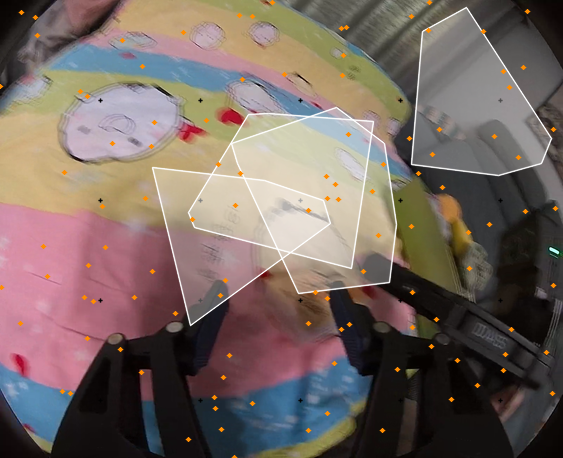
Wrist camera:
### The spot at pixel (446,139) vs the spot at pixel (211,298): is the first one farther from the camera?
Yes

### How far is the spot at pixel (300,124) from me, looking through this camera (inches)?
13.6 inches

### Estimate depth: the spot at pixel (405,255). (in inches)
12.0 inches

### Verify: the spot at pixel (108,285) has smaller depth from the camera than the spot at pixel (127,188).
Yes

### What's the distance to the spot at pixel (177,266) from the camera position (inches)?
5.5 inches

